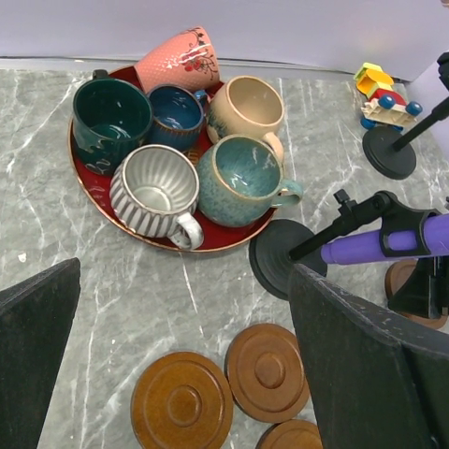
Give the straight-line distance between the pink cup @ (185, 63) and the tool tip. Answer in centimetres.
40.4cm.
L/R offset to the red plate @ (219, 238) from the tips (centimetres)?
3.1cm right.
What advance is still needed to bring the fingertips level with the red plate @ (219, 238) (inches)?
8.2in.
